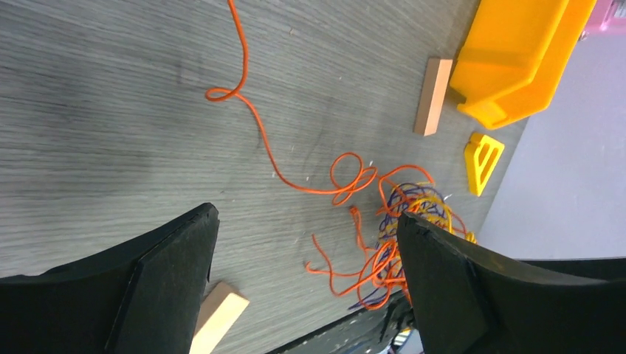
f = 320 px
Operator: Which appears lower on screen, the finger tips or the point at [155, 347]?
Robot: the point at [155, 347]
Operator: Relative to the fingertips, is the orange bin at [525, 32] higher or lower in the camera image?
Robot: higher
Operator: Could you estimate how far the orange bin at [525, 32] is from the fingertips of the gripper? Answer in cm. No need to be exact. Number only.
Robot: 29
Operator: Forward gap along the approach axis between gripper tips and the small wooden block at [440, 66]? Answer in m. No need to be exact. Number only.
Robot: 0.19
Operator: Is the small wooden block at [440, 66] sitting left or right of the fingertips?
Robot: right
